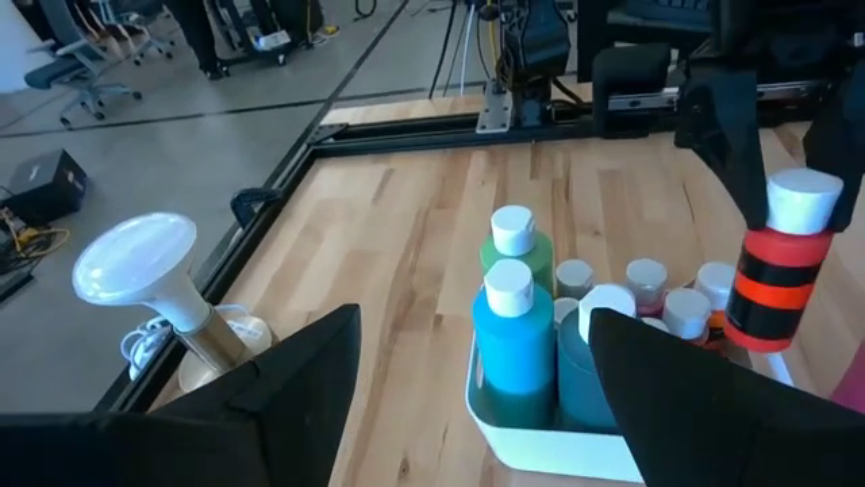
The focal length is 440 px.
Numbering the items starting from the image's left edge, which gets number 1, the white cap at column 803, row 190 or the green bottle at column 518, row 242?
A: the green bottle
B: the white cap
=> A
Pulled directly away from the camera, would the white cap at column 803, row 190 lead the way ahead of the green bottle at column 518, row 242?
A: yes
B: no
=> B
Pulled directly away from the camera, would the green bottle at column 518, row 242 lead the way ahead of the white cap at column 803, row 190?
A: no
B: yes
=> B
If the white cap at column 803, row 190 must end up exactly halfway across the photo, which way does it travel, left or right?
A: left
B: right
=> A
